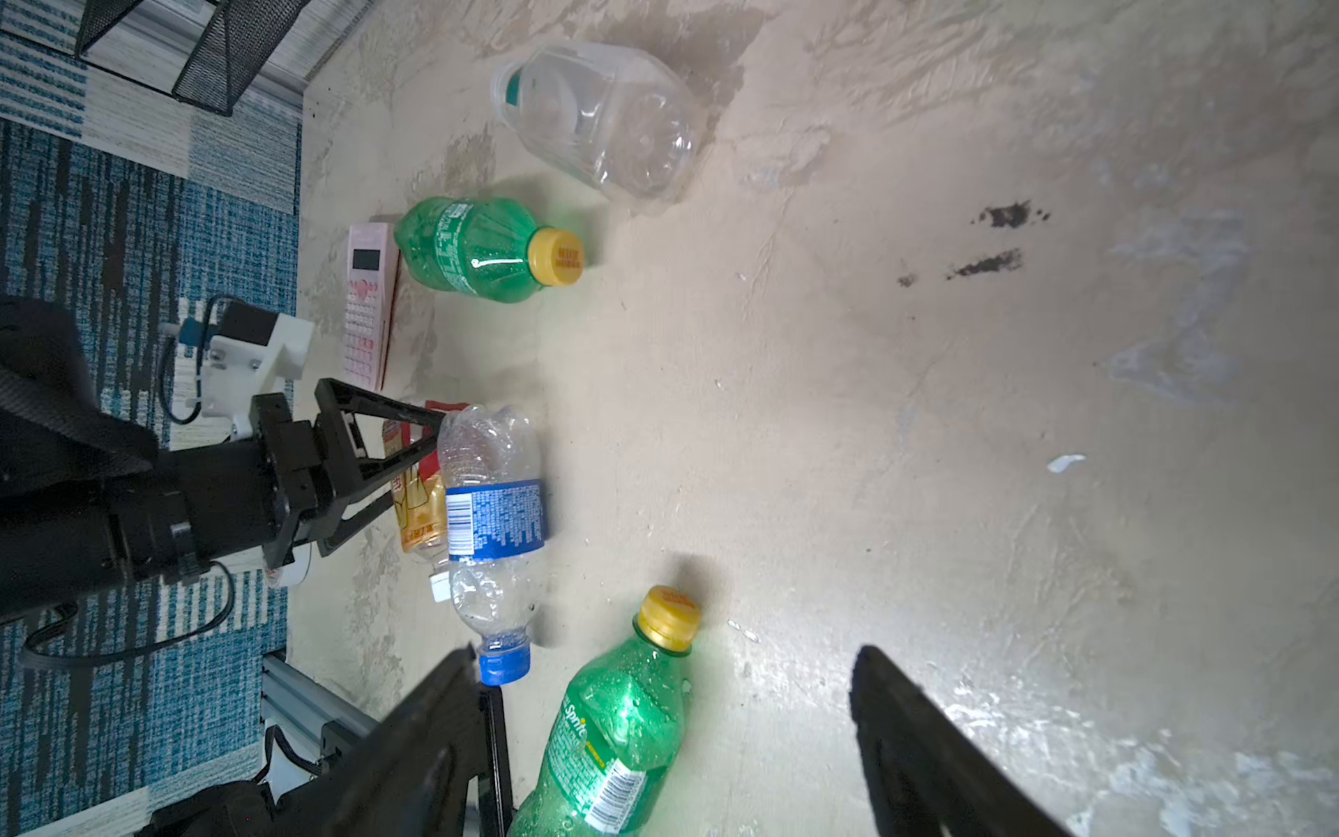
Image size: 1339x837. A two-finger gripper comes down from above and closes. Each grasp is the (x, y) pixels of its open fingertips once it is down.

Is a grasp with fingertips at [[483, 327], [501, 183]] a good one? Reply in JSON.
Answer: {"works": true}

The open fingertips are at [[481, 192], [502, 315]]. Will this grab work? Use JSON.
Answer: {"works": true}

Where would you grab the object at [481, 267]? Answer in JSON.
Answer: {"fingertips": [[478, 195], [486, 316]]}

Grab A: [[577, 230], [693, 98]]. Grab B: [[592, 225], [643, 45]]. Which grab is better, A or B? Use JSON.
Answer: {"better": "B", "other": "slips"}

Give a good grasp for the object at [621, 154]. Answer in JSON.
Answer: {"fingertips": [[559, 192], [665, 55]]}

